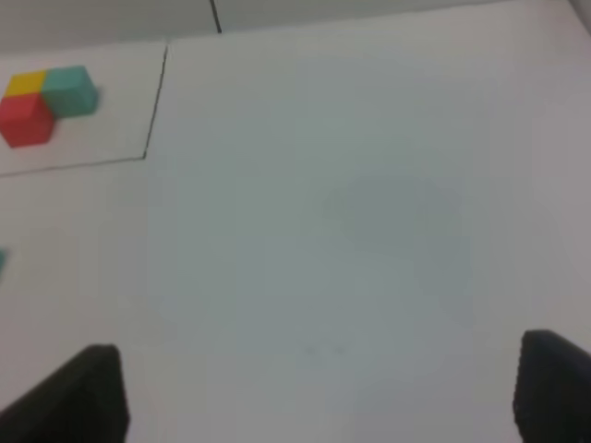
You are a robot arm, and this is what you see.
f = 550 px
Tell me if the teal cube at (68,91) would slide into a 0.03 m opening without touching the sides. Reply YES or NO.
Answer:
NO.
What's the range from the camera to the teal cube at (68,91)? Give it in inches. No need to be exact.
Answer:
22 in.
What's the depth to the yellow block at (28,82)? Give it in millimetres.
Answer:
574 mm.
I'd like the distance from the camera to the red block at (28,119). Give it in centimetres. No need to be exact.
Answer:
54 cm.
